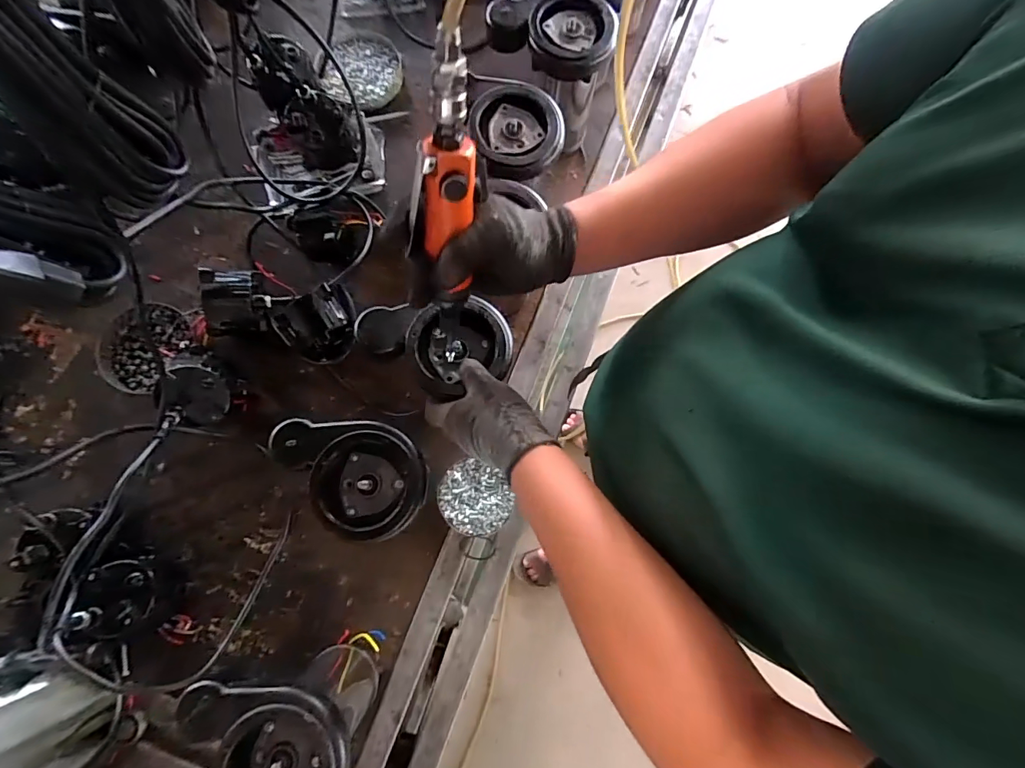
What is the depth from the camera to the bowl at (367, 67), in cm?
77.2
